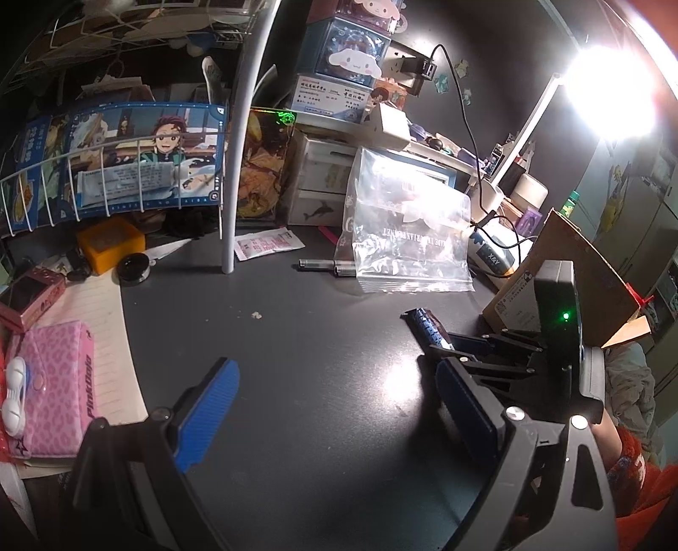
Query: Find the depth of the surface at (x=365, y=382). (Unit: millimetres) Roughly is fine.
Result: 213 millimeters
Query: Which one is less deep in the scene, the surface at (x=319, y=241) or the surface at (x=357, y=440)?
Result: the surface at (x=357, y=440)
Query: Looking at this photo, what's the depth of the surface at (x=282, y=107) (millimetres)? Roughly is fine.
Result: 257 millimeters
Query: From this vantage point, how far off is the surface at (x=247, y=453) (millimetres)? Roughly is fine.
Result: 143 millimeters
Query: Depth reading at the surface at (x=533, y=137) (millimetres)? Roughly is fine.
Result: 494 millimeters
